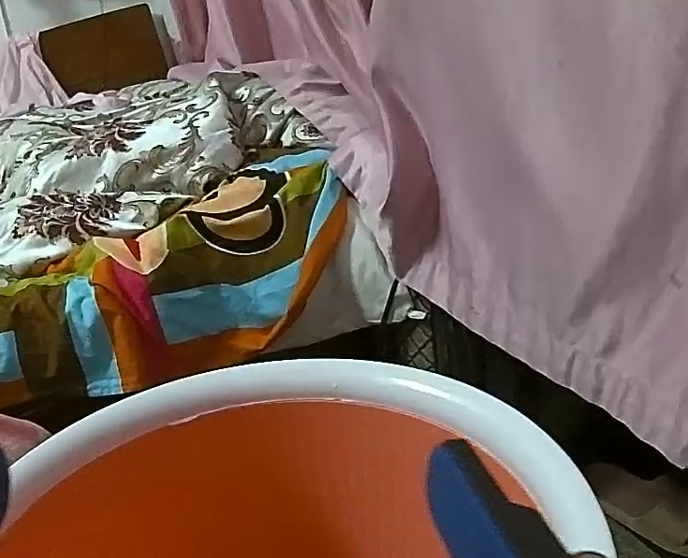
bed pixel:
[71, 223]
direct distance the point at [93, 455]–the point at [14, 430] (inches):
6.9
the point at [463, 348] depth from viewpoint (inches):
25.3
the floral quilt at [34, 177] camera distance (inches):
35.5
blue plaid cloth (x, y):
Not in this picture
